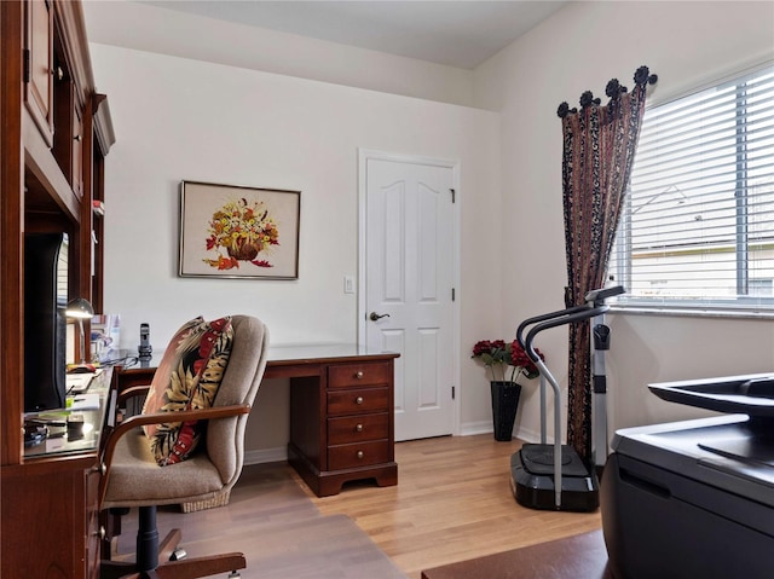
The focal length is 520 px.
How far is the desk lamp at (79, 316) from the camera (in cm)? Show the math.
Endpoints: (69, 301), (88, 362)
Real size ≈ 26.0 cm
Apparent size = √((88 − 69)² + (362 − 301)²) = 64 px
Depth = focal length × real size ÷ apparent size = 520 × 26.0 ÷ 64 = 211.2 cm
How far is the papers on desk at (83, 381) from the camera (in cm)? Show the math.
Endpoints: (65, 377), (96, 376)
Real size ≈ 11.3 cm
Apparent size = √((96 − 65)² + (377 − 376)²) = 31 px
Depth = focal length × real size ÷ apparent size = 520 × 11.3 ÷ 31 = 189.5 cm
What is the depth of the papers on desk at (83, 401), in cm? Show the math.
Endpoints: (66, 408), (99, 406)
Real size ≈ 9.9 cm
Apparent size = √((99 − 66)² + (408 − 406)²) = 33 px
Depth = focal length × real size ÷ apparent size = 520 × 9.9 ÷ 33 = 156.0 cm
